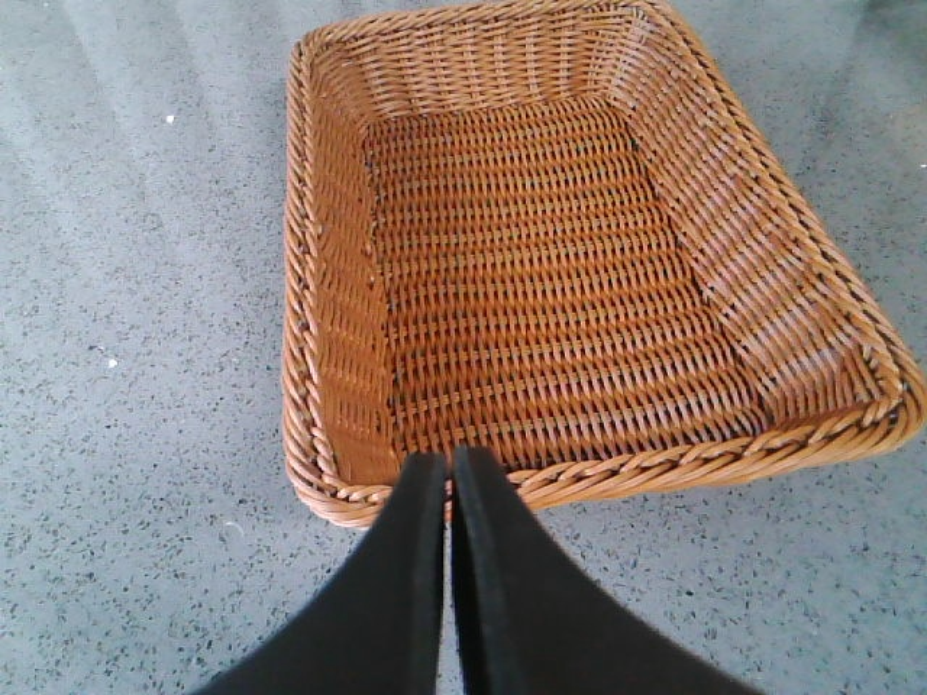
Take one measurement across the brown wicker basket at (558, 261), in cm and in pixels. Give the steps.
True size ≈ 24.1 cm
Opposite edges: (287, 278), (820, 224)
Size in pixels = √((820 - 287)² + (278 - 224)²) = 536 px
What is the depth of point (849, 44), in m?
0.534
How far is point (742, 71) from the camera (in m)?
0.523
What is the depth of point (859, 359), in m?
0.287
